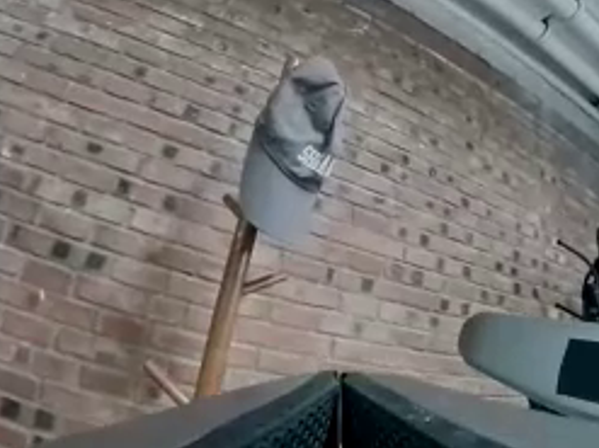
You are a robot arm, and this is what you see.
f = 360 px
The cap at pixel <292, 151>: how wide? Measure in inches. Roughly 4.2 inches.
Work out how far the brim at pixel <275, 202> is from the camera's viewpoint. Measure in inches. 17.7 inches from the camera.
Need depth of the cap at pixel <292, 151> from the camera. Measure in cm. Depth: 44.8 centimetres.
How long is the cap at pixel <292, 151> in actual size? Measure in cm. Roughly 24.9 centimetres at its longest.
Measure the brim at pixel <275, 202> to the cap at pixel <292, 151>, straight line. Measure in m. roughly 0.067 metres
